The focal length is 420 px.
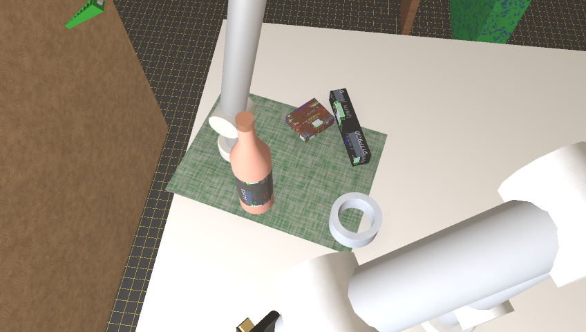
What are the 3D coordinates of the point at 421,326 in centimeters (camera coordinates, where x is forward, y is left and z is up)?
(80.9, -24.6, -30.8)

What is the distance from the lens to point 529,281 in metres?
0.441

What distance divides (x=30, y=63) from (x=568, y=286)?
1212 millimetres

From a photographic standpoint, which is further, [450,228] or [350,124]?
[350,124]

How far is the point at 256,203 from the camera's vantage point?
2.855ft

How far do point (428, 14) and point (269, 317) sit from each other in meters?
2.022

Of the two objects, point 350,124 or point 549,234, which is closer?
point 549,234

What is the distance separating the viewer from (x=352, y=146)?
37.83 inches

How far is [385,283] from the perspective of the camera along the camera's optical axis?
35.0 cm

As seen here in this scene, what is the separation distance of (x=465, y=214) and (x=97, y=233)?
1034 mm

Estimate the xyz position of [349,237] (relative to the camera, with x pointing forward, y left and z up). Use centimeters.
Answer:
(84.4, -11.3, -14.3)

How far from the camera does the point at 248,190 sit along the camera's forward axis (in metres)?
0.818

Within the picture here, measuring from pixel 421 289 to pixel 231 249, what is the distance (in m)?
0.593

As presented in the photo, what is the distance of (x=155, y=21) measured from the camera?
2.097 metres

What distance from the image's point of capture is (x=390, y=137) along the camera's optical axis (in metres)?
1.020

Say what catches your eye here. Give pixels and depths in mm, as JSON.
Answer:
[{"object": "box", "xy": [309, 120], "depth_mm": 1009}, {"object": "bottle", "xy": [251, 167], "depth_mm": 748}]

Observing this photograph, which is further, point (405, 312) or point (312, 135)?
point (312, 135)

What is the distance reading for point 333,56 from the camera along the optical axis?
3.770 ft
